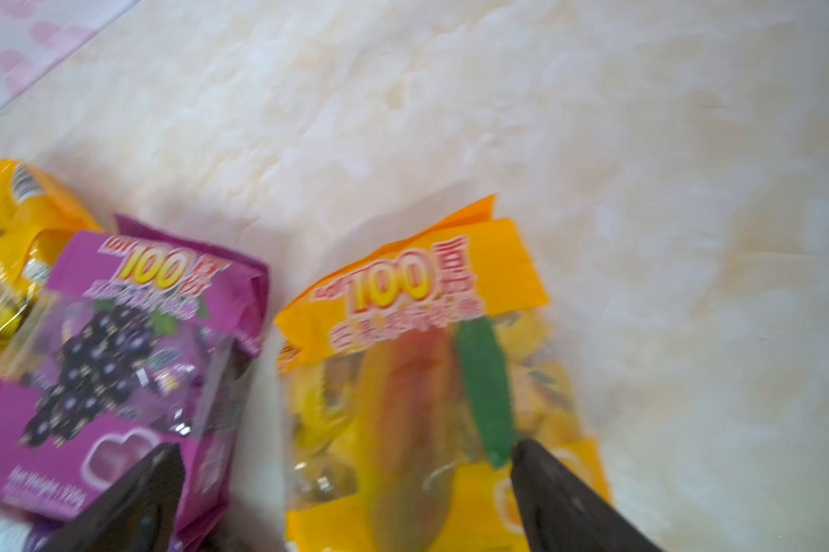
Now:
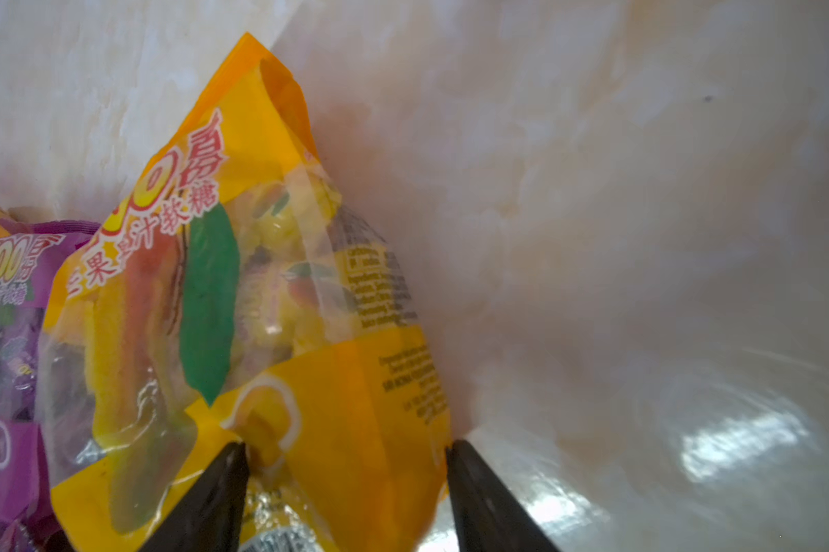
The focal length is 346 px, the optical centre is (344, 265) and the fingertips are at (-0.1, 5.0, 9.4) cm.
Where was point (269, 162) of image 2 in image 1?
[518, 295]
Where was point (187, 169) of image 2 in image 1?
[446, 279]
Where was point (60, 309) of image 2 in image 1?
[321, 354]
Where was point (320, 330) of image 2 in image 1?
[572, 426]
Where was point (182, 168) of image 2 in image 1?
[440, 276]
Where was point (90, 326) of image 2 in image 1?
[360, 377]
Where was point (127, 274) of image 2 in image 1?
[401, 344]
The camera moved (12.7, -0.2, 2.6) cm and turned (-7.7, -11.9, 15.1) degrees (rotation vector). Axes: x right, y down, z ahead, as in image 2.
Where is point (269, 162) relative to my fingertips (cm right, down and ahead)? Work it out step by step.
Same point in image 1: (518, 295)
Lens distortion: small
With the camera's turn undone = (518, 295) rotated by (7.7, 11.9, -15.1) degrees = (617, 186)
Disparity in x = 617 - 269 = 348 px
Pixels from centre = 617 - 344 = 273 px
Depth = (focal length · move right - pixels from centre · move ahead) / disparity = (346 · 12.7 - 273 · 2.6) / 348 = (4394.2 - 709.8) / 348 = 3684.4 / 348 = 10.6 cm
Right of the camera ≈ -2.3 cm
Down from the camera ≈ -3.0 cm
Offset = (right, down, depth) - fingertips = (-2.3, -3.0, 10.6) - (-0.1, 5.0, 9.4) = (-2.2, -8.0, 1.2) cm
Would the fingertips close on that exact spot? no
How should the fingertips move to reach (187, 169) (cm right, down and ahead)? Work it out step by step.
Same point in image 1: (446, 279)
Lens distortion: small
With the camera's turn undone = (446, 279) rotated by (7.7, 11.9, -15.1) degrees = (525, 192)
Disparity in x = 525 - 187 = 338 px
Pixels from centre = 525 - 344 = 181 px
Depth = (focal length · move right - pixels from centre · move ahead) / disparity = (346 · 12.7 - 181 · 2.6) / 338 = (4394.2 - 470.6) / 338 = 3923.6 / 338 = 11.6 cm
Right of the camera ≈ -5.3 cm
Down from the camera ≈ -3.0 cm
Offset = (right, down, depth) - fingertips = (-5.3, -3.0, 11.6) - (-0.1, 5.0, 9.4) = (-5.2, -8.0, 2.2) cm
Would the fingertips close on that exact spot? no
